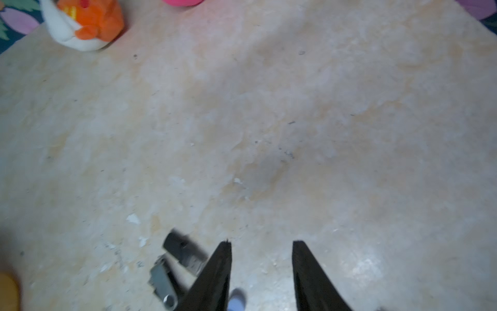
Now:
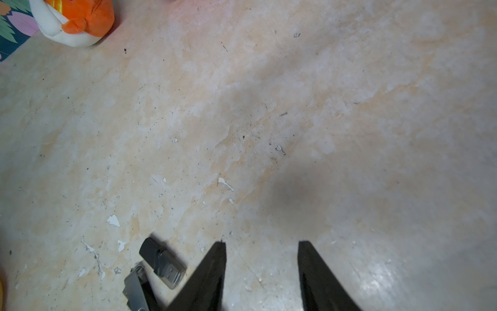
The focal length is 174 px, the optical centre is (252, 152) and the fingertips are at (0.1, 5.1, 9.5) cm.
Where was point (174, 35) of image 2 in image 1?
[185, 44]
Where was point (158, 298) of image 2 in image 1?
[181, 285]
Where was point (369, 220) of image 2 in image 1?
[363, 211]
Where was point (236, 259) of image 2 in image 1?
[252, 248]
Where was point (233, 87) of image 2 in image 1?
[245, 97]
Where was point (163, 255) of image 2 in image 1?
[187, 248]
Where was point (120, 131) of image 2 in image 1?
[135, 135]
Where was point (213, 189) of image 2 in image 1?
[229, 188]
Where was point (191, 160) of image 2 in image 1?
[208, 163]
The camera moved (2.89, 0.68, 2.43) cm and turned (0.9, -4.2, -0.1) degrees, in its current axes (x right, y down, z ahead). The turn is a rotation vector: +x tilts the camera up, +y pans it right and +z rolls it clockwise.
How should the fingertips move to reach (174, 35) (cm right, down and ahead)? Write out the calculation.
In image 1: (185, 44)
Lens distortion: small
Corrected for the turn = (185, 44) rotated by (-0.9, 4.2, 0.1) degrees = (200, 50)
Shift in x = 200 - 174 = 26 px
Pixels from centre = 200 - 252 = -52 px
Depth = (focal length * move right - pixels from centre * move ahead) / shift = (174 * 2.89 - (-52) * 2.43) / 26 = (502.86 - (-126.36)) / 26 = 629.22 / 26 = 24.2 cm
Right of the camera ~ -10.9 cm
Down from the camera ~ -15.3 cm
From the fingertips = (right, down, depth) - fingertips = (-10.9, -15.3, 24.2) - (0.1, 5.1, 9.5) = (-11.0, -20.4, 14.7) cm
Between the fingers? no
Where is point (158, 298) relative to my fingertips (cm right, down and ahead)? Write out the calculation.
In image 1: (181, 285)
Lens distortion: small
Corrected for the turn = (181, 285) rotated by (-0.9, 4.2, 0.1) degrees = (194, 286)
Shift in x = 194 - 158 = 36 px
Pixels from centre = 194 - 252 = -58 px
Depth = (focal length * move right - pixels from centre * move ahead) / shift = (174 * 2.89 - (-58) * 2.43) / 36 = (502.86 - (-140.94)) / 36 = 643.8 / 36 = 17.9 cm
Right of the camera ~ -9.7 cm
Down from the camera ~ 14.0 cm
From the fingertips = (right, down, depth) - fingertips = (-9.7, 14.0, 17.9) - (0.1, 5.1, 9.5) = (-9.8, 8.9, 8.4) cm
Between the fingers? no
